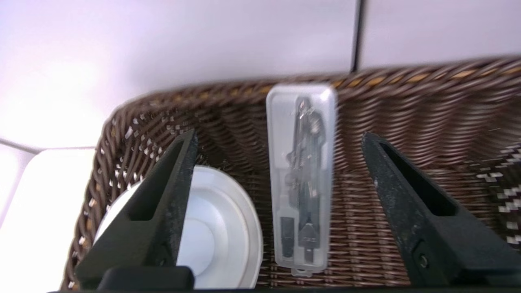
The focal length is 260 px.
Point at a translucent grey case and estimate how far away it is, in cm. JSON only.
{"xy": [301, 179], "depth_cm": 14.7}
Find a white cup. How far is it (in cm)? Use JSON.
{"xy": [228, 228], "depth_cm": 18.7}
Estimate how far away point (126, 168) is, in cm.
17.9
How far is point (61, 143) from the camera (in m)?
0.312
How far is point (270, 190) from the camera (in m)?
0.234
